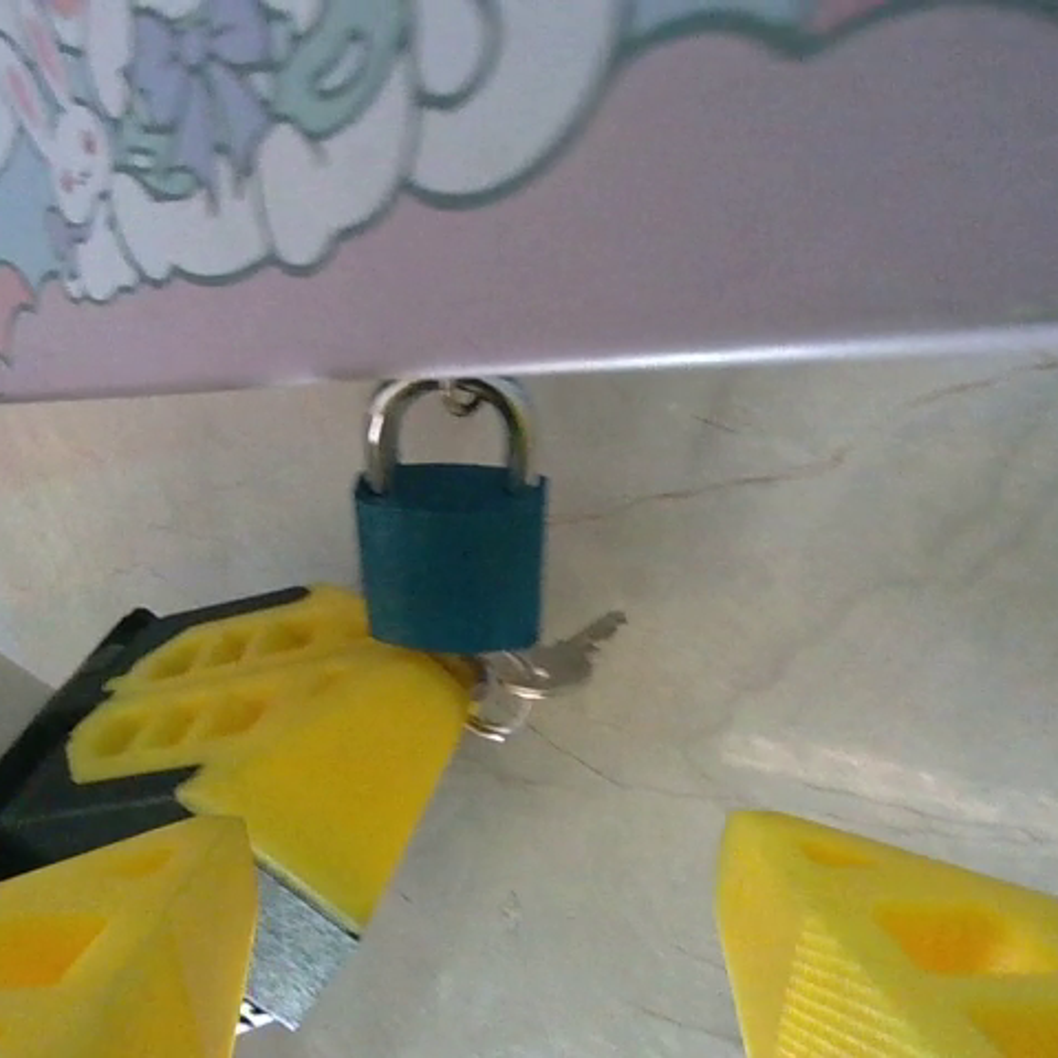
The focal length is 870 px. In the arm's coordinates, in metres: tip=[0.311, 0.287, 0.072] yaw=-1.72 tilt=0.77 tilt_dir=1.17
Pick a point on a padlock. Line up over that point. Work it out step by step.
Padlock: at (450, 534)
Where the gripper would land: (746, 674)
Offset right in the picture ≈ -0.021 m
Offset up in the picture ≈ 0.029 m
Picture right, in the arm's axes = (cos(yaw), sin(yaw)) = (cos(-1.72), sin(-1.72)) = (-0.149, -0.989)
Picture up, in the arm's axes = (-sin(yaw), cos(yaw)) = (0.989, -0.149)
Move = offset right × picture right + offset up × picture up = -0.021 × (-0.149, -0.989) + 0.029 × (0.989, -0.149) = (0.032, 0.016) m
Goal = tip + move = (0.311, 0.287) + (0.032, 0.016) = (0.343, 0.303) m
Distance to move = √(0.032² + 0.016²) = 0.036 m
Lined up already (within 0.02 m)? 0.036 ≥ 0.02, so no
